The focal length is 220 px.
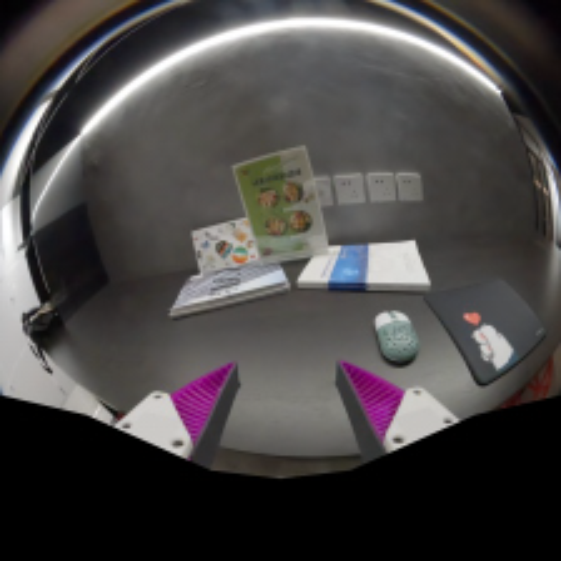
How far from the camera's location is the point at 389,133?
1.614 ft

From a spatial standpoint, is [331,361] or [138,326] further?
[138,326]

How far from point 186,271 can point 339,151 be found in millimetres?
672

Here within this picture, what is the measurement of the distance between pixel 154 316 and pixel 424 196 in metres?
0.88

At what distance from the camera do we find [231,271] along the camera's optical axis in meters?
0.65

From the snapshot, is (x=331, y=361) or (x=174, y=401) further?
(x=331, y=361)

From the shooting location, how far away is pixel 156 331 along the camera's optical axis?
43.5 centimetres

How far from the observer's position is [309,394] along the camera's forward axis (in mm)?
248

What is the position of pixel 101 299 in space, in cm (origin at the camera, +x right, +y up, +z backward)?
(-79.1, -8.6, -71.4)

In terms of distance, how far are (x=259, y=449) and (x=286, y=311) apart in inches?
10.92

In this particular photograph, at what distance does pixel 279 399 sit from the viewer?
0.25 meters

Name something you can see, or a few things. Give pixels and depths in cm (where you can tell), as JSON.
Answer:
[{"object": "dark mouse mat", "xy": [492, 334]}, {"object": "grey table", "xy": [276, 351], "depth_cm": 33.3}, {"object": "book", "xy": [231, 294], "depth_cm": 50.3}, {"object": "dark monitor", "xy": [56, 259]}, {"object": "pale green-grey mouse", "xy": [396, 334], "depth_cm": 27.1}]

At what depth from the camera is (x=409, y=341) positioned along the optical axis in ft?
0.83

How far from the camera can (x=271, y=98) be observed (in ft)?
1.63

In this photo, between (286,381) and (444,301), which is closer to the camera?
(286,381)

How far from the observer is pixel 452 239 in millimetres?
593

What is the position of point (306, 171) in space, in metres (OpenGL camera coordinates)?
(0.068, 0.283, -0.521)

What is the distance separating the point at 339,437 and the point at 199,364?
0.25 metres
